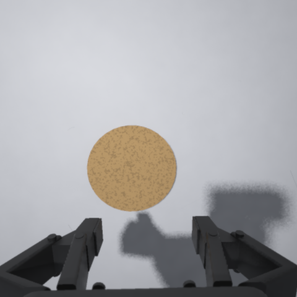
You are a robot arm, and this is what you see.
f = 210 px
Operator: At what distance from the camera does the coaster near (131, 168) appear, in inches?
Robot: Around 9.2 in
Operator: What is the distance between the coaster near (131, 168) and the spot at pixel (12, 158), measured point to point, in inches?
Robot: Around 5.1 in
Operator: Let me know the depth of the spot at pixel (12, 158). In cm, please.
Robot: Around 22.9 cm
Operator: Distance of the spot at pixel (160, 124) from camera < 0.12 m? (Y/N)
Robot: N
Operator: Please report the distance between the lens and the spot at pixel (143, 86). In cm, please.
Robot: Around 22.2 cm
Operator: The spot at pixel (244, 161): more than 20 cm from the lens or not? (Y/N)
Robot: Y
